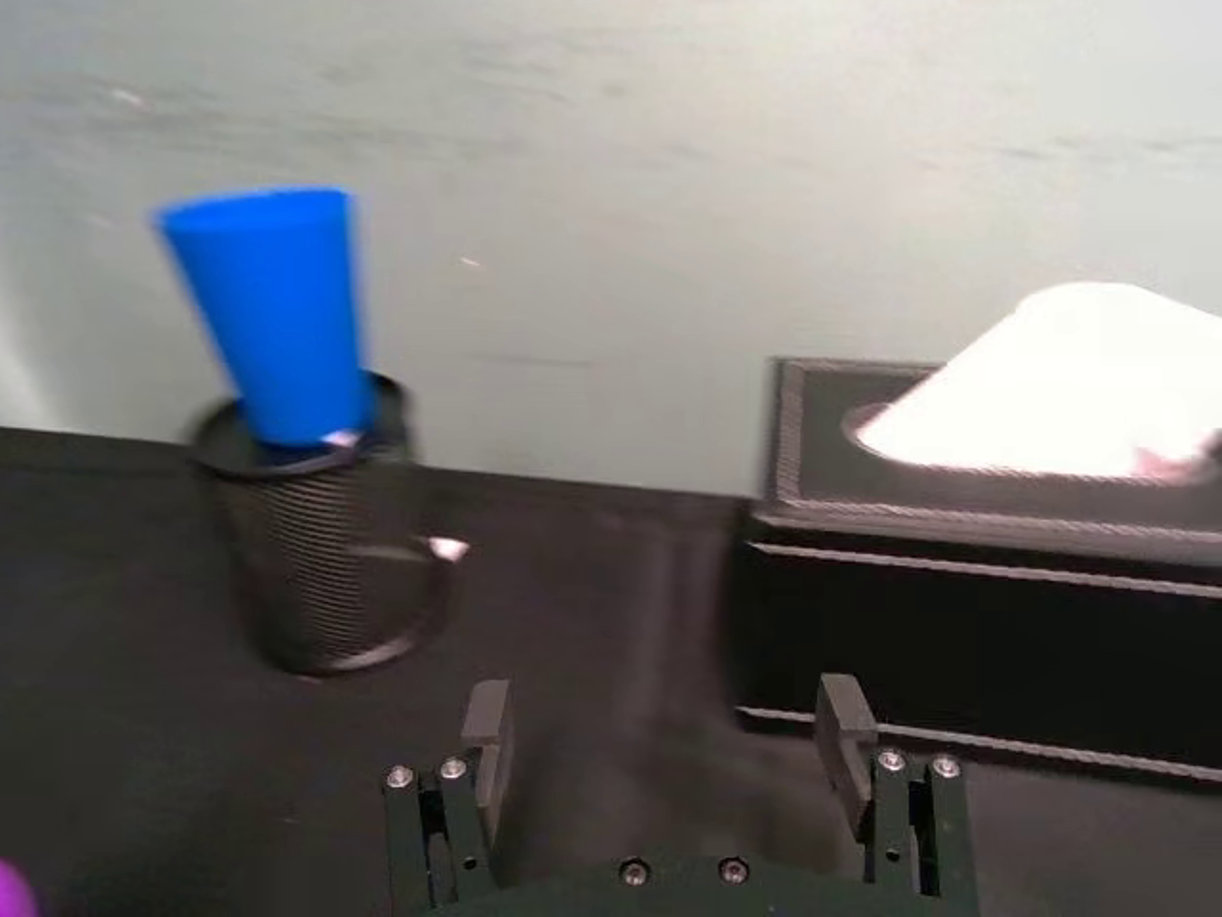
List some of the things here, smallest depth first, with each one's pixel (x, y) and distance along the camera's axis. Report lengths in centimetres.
1. black tissue box: [1045, 610]; 21.9 cm
2. blue plastic cup: [270, 274]; 23.8 cm
3. white tissue: [1081, 379]; 24.2 cm
4. black mesh pen holder: [337, 572]; 28.4 cm

